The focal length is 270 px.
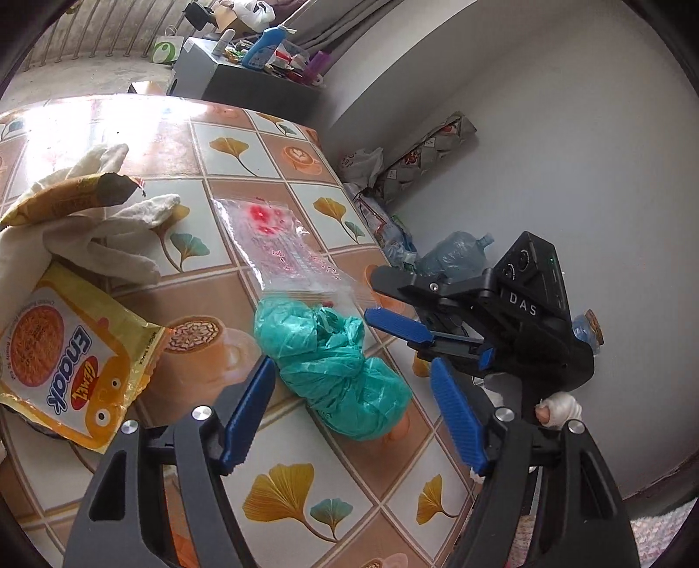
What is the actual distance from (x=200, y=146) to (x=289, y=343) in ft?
0.76

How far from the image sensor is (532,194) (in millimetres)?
1170

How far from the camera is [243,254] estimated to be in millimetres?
195

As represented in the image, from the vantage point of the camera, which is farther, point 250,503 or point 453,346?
point 453,346

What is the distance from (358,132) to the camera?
120.6cm

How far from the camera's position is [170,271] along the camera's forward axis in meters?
0.15

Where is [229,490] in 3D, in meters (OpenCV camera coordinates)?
(-0.065, 0.106, 0.105)

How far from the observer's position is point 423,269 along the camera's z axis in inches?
56.32

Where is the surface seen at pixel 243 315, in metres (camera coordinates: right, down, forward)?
(-0.071, 0.015, 0.171)

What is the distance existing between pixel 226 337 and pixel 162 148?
19.4 centimetres

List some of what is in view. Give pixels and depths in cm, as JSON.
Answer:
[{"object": "table", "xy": [305, 446], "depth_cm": 15.0}]

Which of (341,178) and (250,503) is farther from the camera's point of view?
(341,178)

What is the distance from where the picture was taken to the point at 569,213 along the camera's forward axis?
3.513 ft

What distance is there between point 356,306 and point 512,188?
1.46 metres

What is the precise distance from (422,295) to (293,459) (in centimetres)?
12.7

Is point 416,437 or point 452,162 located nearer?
point 416,437

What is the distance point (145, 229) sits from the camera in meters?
0.14

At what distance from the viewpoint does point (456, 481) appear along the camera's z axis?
0.21 meters
